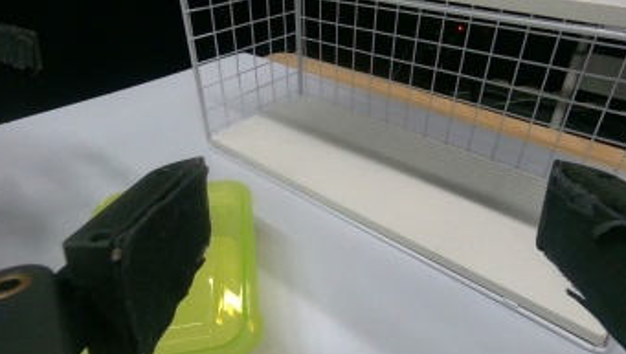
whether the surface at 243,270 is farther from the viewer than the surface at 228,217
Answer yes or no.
no
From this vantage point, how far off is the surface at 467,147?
41.9 cm
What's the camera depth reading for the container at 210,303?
28.3 cm
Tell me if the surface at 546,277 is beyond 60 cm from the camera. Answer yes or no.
no
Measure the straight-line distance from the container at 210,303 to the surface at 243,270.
4.9 cm
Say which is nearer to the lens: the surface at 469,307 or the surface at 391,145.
the surface at 469,307
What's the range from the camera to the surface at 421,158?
40.5 cm
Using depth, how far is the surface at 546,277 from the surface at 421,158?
16.7 cm
